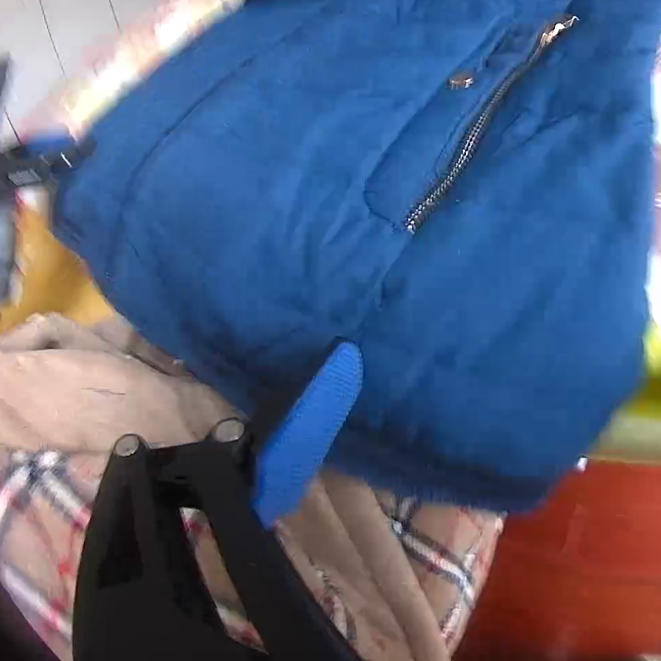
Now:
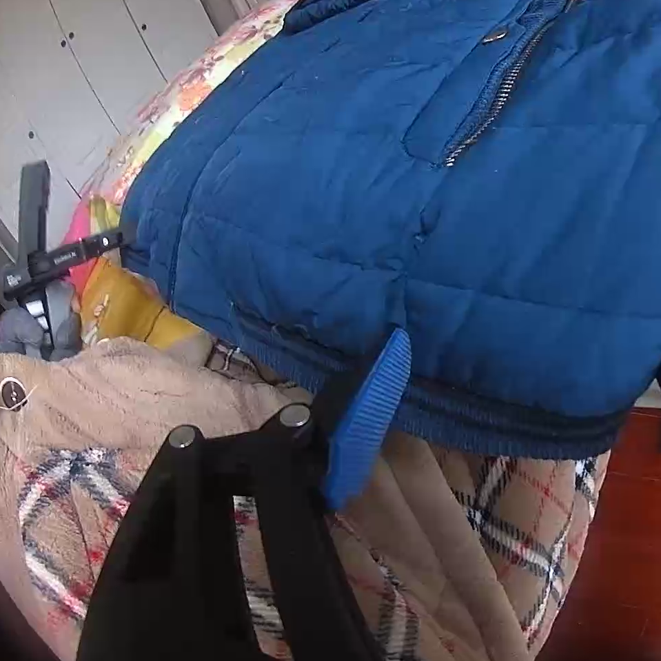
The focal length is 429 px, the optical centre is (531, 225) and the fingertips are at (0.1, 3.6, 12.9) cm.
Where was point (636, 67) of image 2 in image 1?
[598, 160]
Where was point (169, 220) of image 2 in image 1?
[109, 206]
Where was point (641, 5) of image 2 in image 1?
[611, 82]
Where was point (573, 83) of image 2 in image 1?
[538, 166]
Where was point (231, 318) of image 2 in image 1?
[173, 331]
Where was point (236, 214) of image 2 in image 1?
[186, 231]
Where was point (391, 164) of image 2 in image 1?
[353, 217]
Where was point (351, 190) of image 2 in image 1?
[312, 244]
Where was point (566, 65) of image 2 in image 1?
[532, 140]
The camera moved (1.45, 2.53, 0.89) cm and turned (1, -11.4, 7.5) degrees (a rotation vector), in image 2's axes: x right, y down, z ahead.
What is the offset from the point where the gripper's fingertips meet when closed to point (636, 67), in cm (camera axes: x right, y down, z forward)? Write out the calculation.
Match in image 1: (598, 160)
Lens distortion: too large to triangulate
Depth by eye ≈ 13.5 cm
Right of the camera ≈ 3.5 cm
Down from the camera ≈ -5.4 cm
Offset = (right, down, depth) - fingertips = (3.5, -5.4, 13.5) - (0.1, 3.6, 12.9) = (3.4, -9.0, 0.6) cm
Between the fingers? no
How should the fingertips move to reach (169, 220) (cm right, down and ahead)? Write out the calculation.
Match in image 1: (109, 206)
Lens distortion: too large to triangulate
Depth by eye ≈ 19.7 cm
Right of the camera ≈ -22.7 cm
Down from the camera ≈ -0.3 cm
Offset = (right, down, depth) - fingertips = (-22.7, -0.3, 19.7) - (0.1, 3.6, 12.9) = (-22.8, -3.9, 6.8) cm
Between the fingers? no
